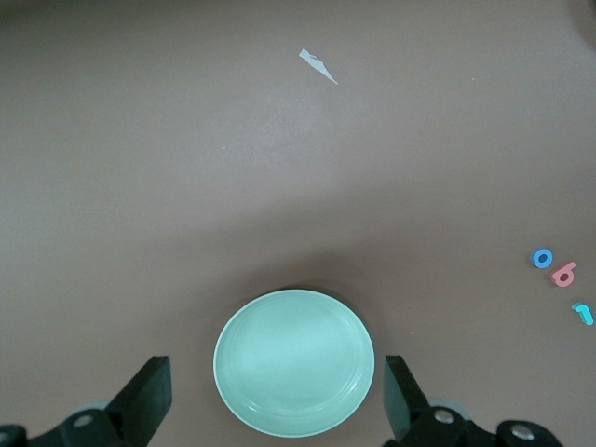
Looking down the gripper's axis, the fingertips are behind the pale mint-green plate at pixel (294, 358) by 28.6 centimetres.
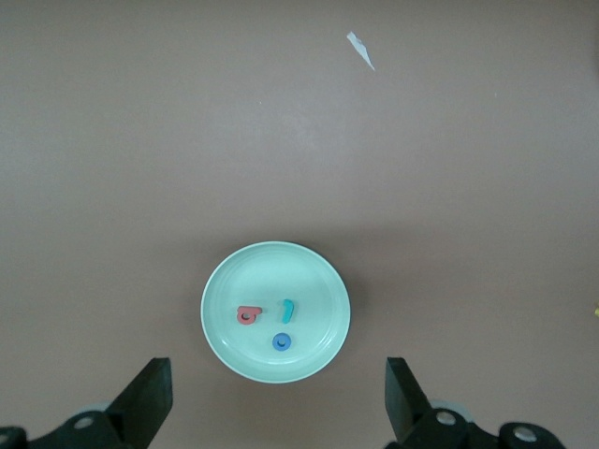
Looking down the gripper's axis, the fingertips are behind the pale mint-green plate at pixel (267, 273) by 32.7 centimetres.
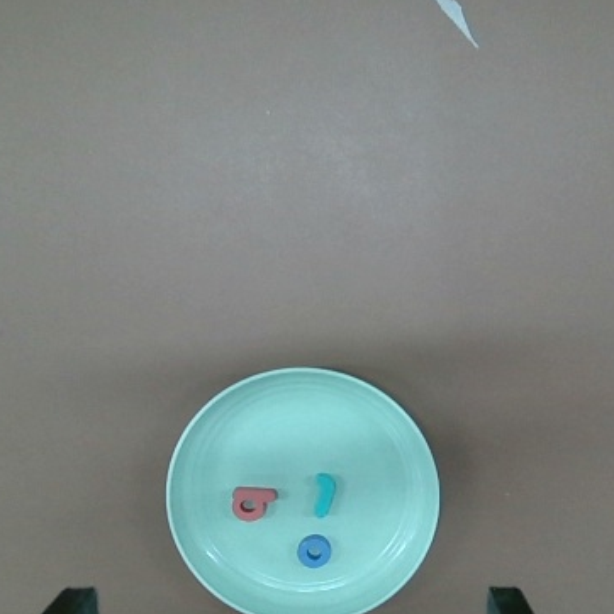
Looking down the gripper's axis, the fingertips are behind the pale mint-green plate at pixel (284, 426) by 32.2 centimetres.
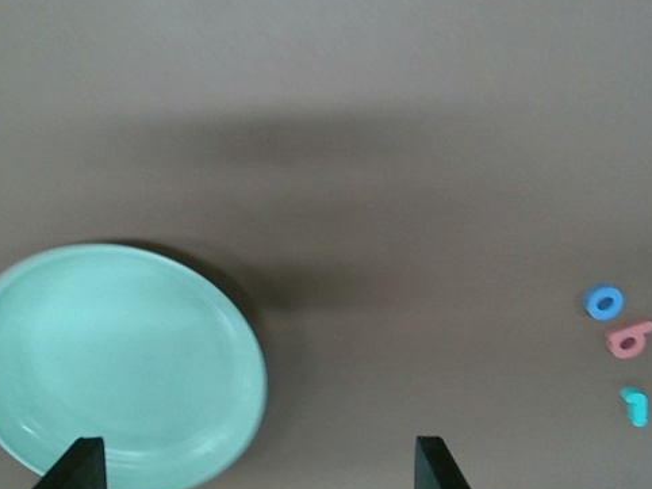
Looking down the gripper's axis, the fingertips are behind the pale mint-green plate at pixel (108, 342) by 19.7 centimetres.
